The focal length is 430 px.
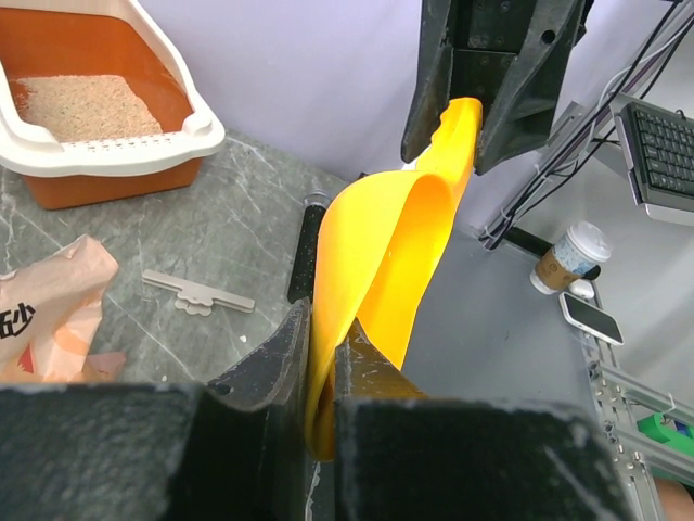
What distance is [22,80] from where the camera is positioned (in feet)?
2.283

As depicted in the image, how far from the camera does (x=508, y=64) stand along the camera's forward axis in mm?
258

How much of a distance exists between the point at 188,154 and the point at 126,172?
8.6cm

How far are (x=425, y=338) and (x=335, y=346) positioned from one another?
587 mm

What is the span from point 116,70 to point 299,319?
0.861 meters

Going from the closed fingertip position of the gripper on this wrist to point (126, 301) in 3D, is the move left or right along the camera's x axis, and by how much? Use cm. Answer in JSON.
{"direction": "left", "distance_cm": 26.7}

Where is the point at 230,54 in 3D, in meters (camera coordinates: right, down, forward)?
(-0.213, -0.386, 0.781)

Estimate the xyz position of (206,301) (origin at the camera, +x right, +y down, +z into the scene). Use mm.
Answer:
(-183, 50, 559)

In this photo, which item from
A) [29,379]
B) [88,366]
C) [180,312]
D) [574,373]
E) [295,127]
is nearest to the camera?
[29,379]

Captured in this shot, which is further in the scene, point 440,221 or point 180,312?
point 180,312

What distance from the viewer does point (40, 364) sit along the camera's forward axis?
0.354m

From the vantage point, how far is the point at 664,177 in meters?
0.559

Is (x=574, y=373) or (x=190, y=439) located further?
(x=574, y=373)

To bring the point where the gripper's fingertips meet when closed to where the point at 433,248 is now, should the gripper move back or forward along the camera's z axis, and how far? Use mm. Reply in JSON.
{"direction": "forward", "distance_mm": 36}

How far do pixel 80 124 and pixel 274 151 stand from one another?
0.329m

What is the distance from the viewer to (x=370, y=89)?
0.771 meters

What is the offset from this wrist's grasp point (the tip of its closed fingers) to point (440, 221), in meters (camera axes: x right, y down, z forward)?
(0.047, -0.036, 0.035)

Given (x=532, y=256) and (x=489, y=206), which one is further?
(x=532, y=256)

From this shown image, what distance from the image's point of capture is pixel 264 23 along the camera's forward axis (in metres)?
0.731

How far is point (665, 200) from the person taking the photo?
1.802ft

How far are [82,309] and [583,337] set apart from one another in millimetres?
838

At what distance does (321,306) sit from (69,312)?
1.108ft

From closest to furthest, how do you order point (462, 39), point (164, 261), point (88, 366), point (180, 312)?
1. point (462, 39)
2. point (88, 366)
3. point (180, 312)
4. point (164, 261)

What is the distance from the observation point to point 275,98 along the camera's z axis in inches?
32.22

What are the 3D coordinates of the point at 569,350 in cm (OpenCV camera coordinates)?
(41.7, 16.1, 78.4)

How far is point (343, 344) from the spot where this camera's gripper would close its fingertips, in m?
0.045

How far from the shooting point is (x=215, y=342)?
21.07 inches
